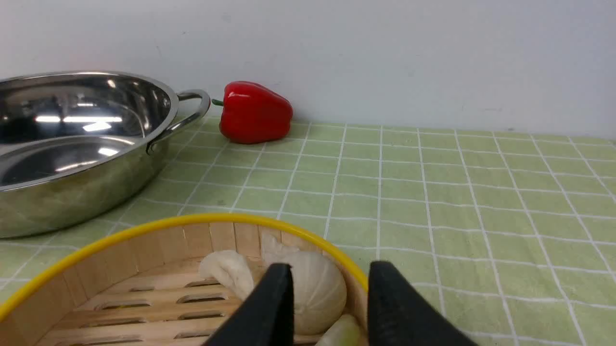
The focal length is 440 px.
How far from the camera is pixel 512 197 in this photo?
1.348 ft

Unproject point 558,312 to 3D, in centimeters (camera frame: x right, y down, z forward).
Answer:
(16.3, 8.9, 29.6)

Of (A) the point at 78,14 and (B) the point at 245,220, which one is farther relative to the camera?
(A) the point at 78,14

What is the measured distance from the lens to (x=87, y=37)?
1.799 ft

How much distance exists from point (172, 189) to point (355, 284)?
0.250 meters

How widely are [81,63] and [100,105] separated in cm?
11.2

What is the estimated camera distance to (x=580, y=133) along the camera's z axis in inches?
20.06

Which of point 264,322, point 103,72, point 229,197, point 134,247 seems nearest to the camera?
point 264,322

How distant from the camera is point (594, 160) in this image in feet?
1.518

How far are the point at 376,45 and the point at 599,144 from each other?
0.899 ft

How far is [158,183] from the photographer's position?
1.462ft

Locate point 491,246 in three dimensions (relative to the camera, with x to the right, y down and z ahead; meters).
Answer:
(0.141, 0.053, 0.356)

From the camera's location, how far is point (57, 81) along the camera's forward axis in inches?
19.45

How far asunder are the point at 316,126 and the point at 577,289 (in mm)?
340

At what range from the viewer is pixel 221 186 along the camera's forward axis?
44.0cm

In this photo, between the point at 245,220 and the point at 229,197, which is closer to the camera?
the point at 245,220

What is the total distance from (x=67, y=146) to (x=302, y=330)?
40.5cm

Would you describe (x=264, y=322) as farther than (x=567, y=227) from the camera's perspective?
No

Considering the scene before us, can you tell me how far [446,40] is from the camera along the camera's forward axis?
47.5cm

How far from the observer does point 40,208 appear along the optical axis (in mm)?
347

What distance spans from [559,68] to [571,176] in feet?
0.396

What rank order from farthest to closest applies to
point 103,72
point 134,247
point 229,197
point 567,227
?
point 103,72
point 229,197
point 567,227
point 134,247

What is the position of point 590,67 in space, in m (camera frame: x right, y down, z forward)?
(0.290, -0.121, 0.465)
